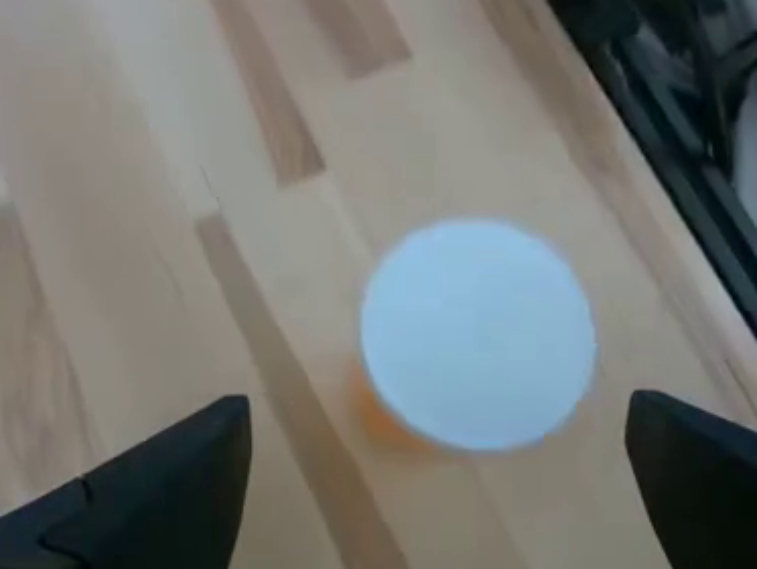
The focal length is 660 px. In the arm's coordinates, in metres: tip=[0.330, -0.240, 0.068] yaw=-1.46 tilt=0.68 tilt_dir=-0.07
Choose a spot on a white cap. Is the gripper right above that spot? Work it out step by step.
White cap: at (475, 313)
Where the gripper would land: (429, 431)
Gap right in the image ≈ 0.009 m
Gap up in the image ≈ 0.022 m
Image right, in the arm's axes = (cos(yaw), sin(yaw)) = (cos(-1.46), sin(-1.46)) = (0.111, -0.994)
Image up, in the arm's axes = (-sin(yaw), cos(yaw)) = (0.994, 0.111)
Move = gap right × image right + gap up × image up = 0.009 × (0.111, -0.994) + 0.022 × (0.994, 0.111) = (0.023, -0.007) m
New position = tip + move = (0.330, -0.240) + (0.023, -0.007) = (0.353, -0.247) m
Distance to move = √(0.023² + (-0.007)²) = 0.024 m
Lined up (within 0.02 m)? 0.024 ≥ 0.02, so no
